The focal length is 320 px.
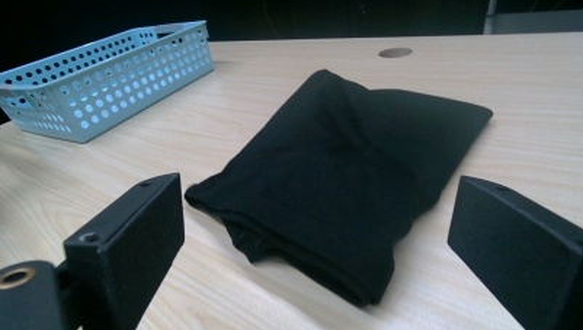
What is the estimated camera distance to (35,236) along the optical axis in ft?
0.860

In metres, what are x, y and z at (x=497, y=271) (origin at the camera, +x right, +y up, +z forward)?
(0.051, -0.026, 0.079)

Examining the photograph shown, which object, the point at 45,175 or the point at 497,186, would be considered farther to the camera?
the point at 45,175

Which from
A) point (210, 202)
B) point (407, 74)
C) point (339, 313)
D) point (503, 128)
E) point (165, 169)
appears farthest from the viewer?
point (407, 74)

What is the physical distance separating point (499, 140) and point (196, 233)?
9.88 inches

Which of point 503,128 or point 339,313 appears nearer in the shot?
point 339,313

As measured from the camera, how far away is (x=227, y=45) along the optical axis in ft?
2.466

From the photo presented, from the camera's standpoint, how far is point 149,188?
81 millimetres

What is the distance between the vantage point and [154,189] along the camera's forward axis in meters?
0.079

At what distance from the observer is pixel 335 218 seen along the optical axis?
7.06 inches

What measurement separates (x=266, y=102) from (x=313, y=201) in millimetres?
248

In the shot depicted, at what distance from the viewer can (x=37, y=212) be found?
29.2cm

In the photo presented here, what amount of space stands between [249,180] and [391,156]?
11.2 centimetres

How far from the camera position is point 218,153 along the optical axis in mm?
325

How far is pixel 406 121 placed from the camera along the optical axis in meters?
0.275

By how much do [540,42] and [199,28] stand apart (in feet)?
1.646

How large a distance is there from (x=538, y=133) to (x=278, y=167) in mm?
213

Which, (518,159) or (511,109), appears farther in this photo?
(511,109)

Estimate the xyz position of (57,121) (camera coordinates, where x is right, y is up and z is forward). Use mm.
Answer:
(-303, 56, 399)

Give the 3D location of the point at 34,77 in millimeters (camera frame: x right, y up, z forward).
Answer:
(-418, 142, 500)

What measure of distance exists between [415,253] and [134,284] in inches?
6.33

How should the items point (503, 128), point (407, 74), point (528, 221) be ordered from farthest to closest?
point (407, 74) → point (503, 128) → point (528, 221)

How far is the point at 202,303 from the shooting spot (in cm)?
18.2
